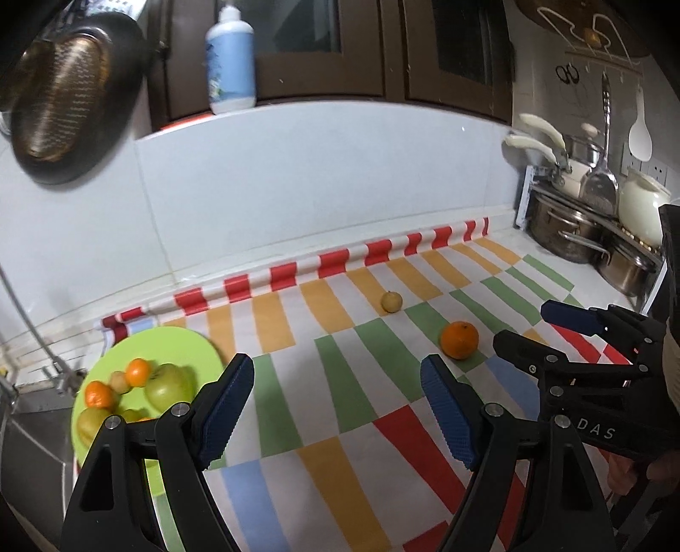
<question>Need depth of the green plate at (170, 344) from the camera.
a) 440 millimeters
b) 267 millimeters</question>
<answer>b)</answer>
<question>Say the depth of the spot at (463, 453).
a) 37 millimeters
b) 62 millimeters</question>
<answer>b)</answer>
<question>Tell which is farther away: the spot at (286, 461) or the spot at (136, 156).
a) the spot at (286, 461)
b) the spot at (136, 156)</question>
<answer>b)</answer>
